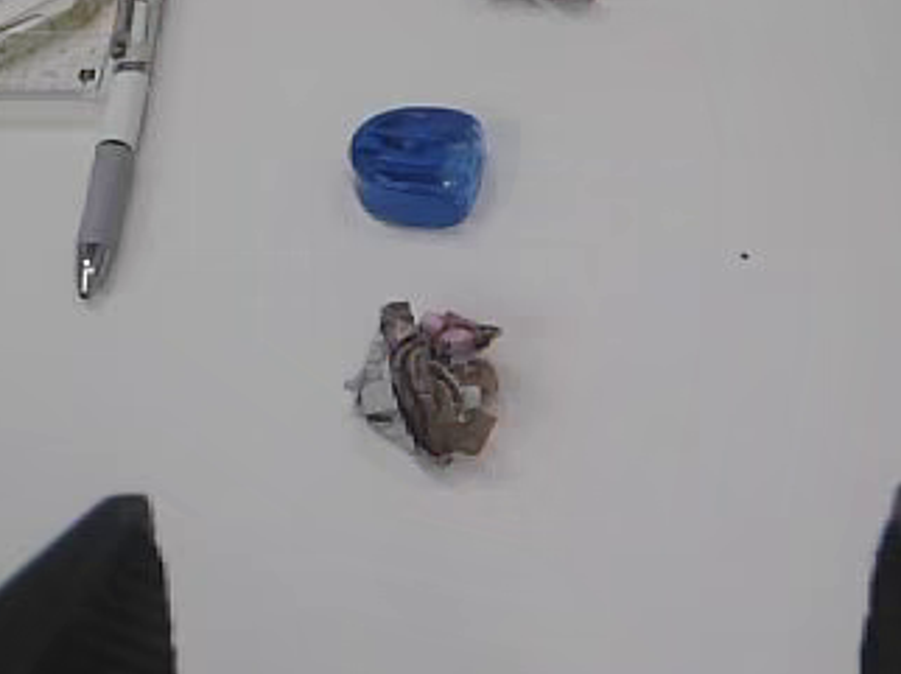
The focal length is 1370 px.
Along the tool axis, the glossy blue oval pencil sharpener sits beyond the tool tip by 0.295 m.
In the photo, the glossy blue oval pencil sharpener is found to the left of the gripper.
